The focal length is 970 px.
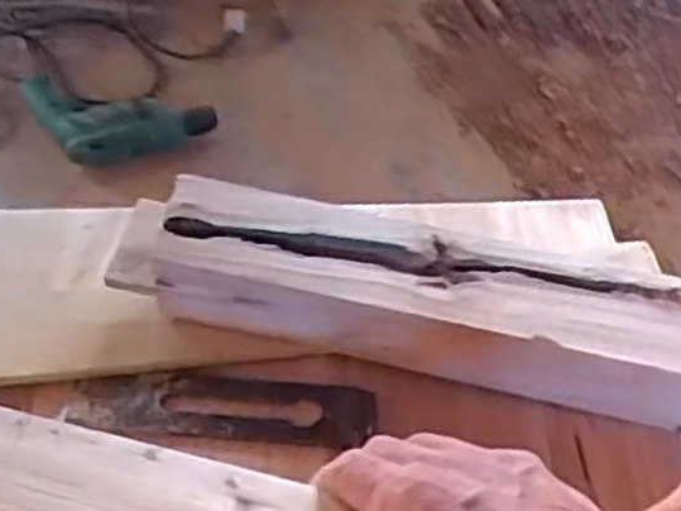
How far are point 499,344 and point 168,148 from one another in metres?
0.920

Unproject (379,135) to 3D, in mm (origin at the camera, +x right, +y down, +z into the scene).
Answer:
(56, -172, 1396)

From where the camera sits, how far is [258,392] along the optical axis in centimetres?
53.5

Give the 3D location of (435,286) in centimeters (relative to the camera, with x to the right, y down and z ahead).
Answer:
(4.9, 1.6, 50.6)

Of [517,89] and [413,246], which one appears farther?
[517,89]

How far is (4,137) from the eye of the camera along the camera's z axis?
4.337 feet

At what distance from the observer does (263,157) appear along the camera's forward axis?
1.380 meters

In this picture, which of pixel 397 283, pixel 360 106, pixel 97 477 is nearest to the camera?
pixel 97 477

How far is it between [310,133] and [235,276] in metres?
0.887

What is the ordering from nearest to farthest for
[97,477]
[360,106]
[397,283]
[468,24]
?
[97,477] < [397,283] < [360,106] < [468,24]

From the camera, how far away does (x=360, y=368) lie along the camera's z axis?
1.794 feet

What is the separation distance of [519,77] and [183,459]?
4.055 ft

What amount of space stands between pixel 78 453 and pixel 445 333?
0.634 ft

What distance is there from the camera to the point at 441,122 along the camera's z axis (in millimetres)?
1446

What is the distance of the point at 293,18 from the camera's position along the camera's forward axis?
1.505m

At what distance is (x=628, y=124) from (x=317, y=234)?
44.72 inches

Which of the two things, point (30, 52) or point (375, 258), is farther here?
point (30, 52)

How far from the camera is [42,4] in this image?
1.531m

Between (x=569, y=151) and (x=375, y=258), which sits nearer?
(x=375, y=258)

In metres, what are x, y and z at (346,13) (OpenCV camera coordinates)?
(0.010, -0.371, 1.489)

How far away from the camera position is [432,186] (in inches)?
55.89

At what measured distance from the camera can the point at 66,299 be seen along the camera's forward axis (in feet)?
1.885

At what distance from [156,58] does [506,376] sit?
111.1 centimetres
